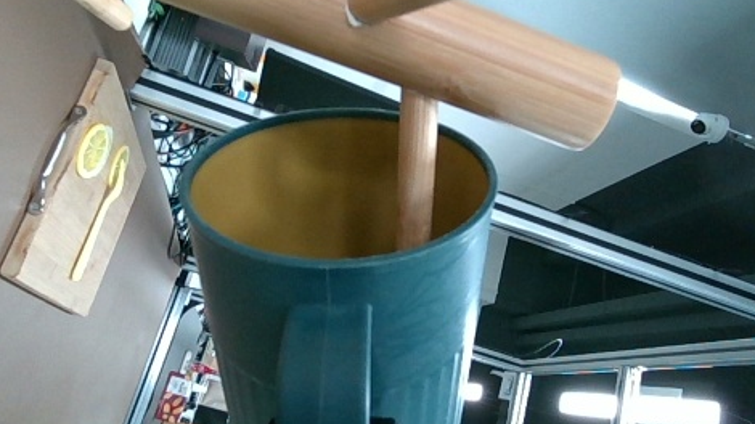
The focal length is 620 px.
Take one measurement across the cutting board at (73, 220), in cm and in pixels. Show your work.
Actual size ≈ 24.2 cm
Edge pixels: (41, 296), (126, 102)
Size in pixels = √((126 - 41)² + (296 - 102)²) = 212 px
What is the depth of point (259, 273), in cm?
12.8
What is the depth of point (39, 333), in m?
0.750
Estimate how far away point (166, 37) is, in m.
0.811
